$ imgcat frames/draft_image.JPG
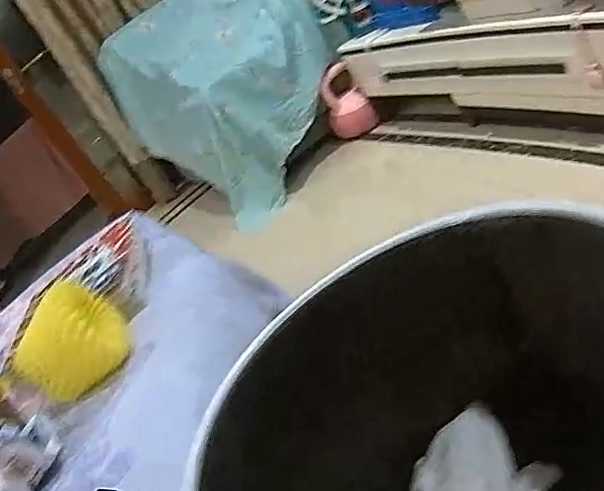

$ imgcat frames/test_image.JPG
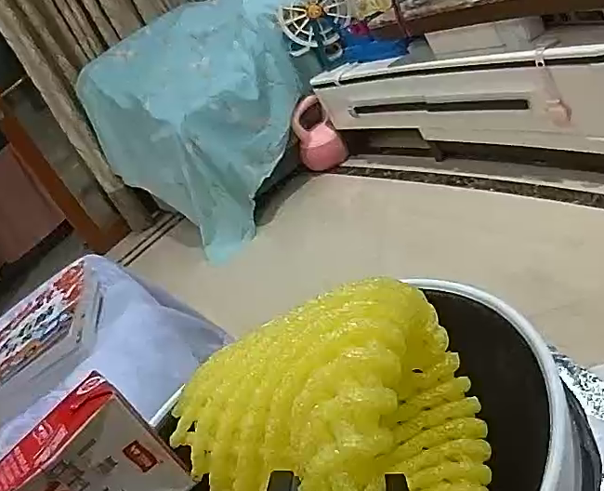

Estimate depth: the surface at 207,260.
about 6.5 feet
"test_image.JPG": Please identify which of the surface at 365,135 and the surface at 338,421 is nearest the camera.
the surface at 338,421
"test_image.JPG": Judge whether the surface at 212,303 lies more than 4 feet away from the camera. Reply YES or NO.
YES
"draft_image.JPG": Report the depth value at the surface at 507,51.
about 4.1 feet
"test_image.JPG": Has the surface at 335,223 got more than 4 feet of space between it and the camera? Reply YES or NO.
YES
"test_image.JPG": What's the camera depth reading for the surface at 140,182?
about 7.7 feet
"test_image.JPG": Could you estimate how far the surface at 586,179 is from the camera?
about 3.8 feet
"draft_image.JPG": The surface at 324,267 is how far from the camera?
about 4.7 feet
